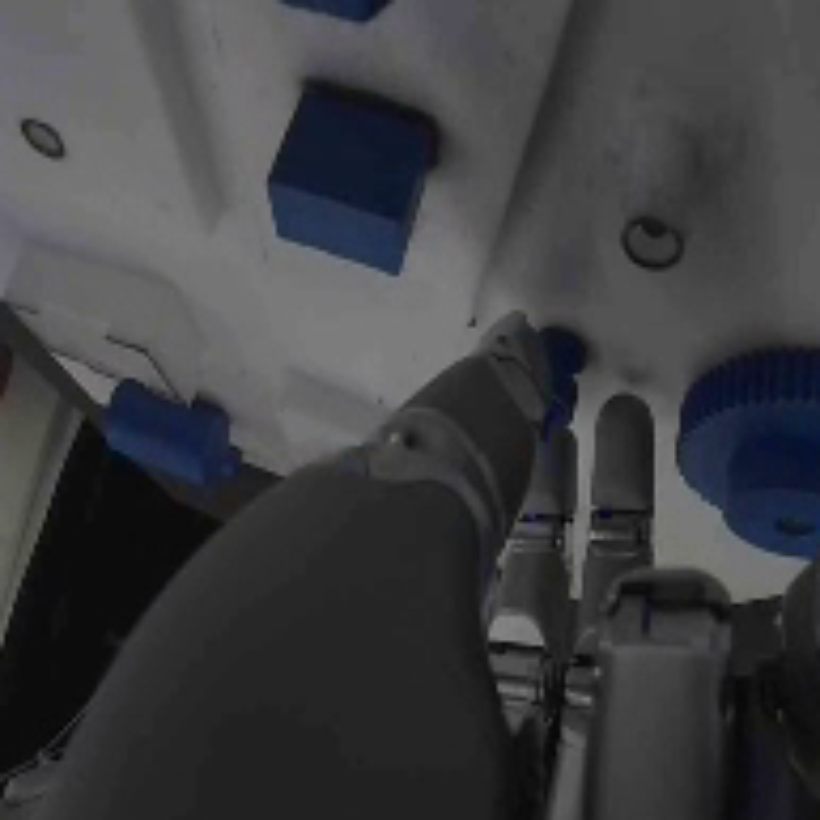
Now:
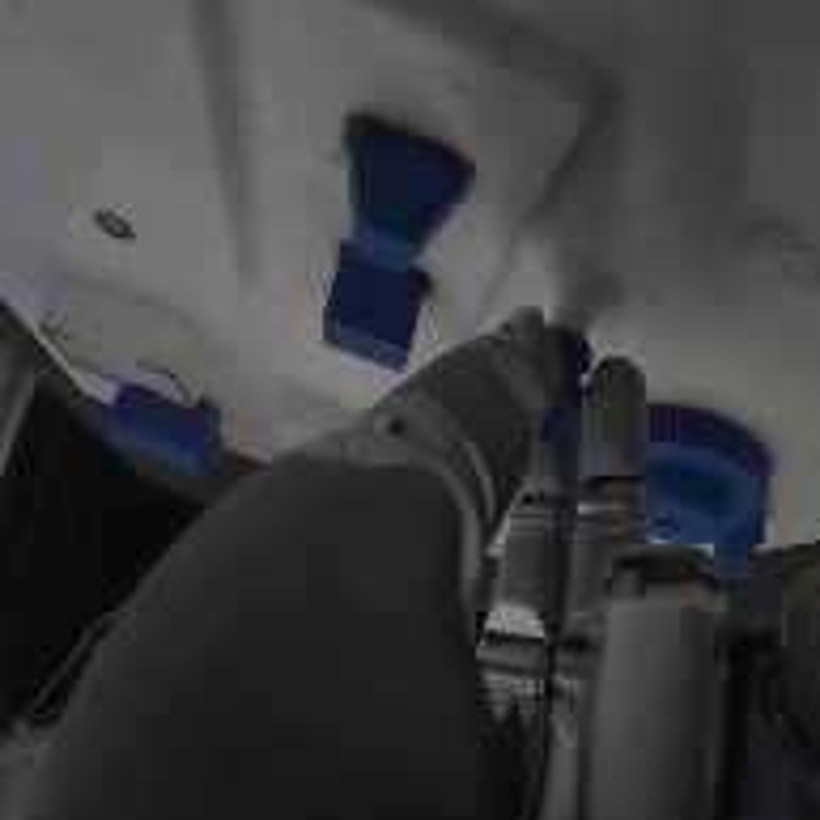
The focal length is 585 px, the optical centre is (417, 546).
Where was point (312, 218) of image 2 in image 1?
[252, 42]
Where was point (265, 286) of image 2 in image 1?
[237, 213]
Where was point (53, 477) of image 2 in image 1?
[101, 507]
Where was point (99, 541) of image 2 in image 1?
[147, 573]
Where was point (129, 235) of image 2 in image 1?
[61, 150]
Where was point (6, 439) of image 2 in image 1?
[55, 468]
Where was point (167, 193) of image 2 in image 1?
[83, 64]
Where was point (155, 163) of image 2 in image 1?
[58, 16]
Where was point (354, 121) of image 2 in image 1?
out of view
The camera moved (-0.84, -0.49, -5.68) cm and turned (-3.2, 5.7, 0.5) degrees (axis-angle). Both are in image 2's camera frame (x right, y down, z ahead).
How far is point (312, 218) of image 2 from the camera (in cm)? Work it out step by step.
Match in image 1: (252, 42)
Lens distortion: too large to triangulate
Depth by eye ≈ 12.4 cm
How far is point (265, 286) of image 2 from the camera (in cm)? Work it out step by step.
Match in image 1: (237, 213)
Lens distortion: too large to triangulate
Depth by eye ≈ 17.9 cm
